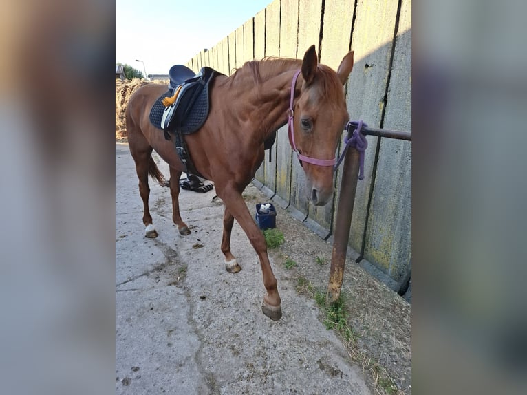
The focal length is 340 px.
Is the rusty post's width under 0.042 meters? True or false? Answer: false
camera to the chestnut horse distance pls
Measure in meters. Leave out the unit. Answer: 2.08
If I drew a straight line from the purple lead rope at 355,143 to the chestnut horse at 245,140, how long would it be? Measure in meters. Leave out the unit. Answer: 0.66
Camera distance of the rusty post? Measure in meters. Leave out the unit. Answer: 1.99
